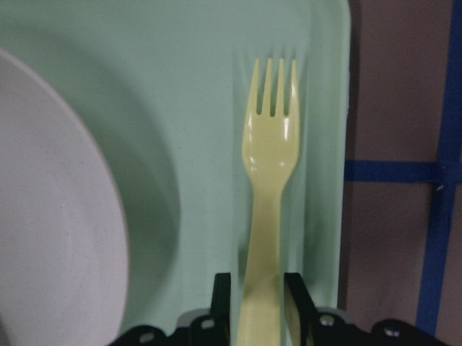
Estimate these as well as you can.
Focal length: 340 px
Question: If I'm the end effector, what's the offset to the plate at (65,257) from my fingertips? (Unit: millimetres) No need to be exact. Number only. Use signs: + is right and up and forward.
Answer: [-100, 12, 15]

